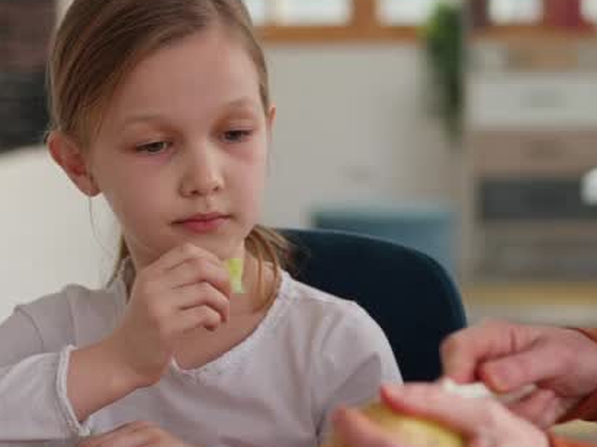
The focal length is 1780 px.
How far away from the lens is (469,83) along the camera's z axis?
22.9 ft

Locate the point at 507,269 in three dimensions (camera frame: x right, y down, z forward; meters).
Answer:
(0.85, 0.19, 7.18)

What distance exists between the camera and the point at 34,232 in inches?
256

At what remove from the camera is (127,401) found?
1.67m

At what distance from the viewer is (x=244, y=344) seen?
165 cm

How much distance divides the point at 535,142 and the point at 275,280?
17.6 ft

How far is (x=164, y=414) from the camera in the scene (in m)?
1.65

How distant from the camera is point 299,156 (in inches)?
306

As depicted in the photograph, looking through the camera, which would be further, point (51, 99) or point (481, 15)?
point (481, 15)

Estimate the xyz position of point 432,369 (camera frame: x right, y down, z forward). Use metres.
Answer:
(0.13, 0.14, 1.67)

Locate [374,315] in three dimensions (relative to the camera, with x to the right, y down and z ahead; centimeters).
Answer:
(7, 9, 171)

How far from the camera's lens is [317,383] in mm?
1622

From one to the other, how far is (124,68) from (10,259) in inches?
187

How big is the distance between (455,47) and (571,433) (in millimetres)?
3281

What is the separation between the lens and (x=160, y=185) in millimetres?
1569

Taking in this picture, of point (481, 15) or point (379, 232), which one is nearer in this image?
point (379, 232)

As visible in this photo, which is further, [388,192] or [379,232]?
[388,192]

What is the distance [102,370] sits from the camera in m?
1.42

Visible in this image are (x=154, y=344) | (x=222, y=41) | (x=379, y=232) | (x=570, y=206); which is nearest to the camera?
(x=154, y=344)

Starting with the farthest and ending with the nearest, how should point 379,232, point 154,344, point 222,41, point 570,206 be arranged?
point 570,206, point 379,232, point 222,41, point 154,344

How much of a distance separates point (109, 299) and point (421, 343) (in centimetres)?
30

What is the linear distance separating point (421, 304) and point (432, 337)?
0.11 feet

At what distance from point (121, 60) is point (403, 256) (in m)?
0.33
